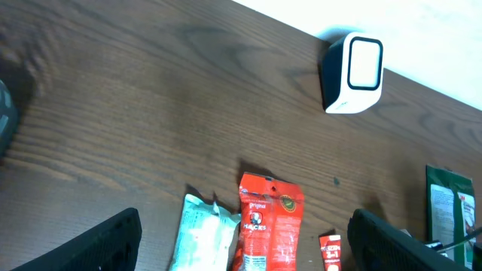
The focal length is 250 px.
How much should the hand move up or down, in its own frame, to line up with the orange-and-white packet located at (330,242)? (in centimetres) Down: 26 centimetres.
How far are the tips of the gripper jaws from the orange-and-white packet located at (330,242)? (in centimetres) About 37 centimetres.
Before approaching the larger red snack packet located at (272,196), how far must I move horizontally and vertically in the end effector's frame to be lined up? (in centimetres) Right: 4 centimetres; down: 16 centimetres.
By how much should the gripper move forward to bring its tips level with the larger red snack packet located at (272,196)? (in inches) About 8 inches.
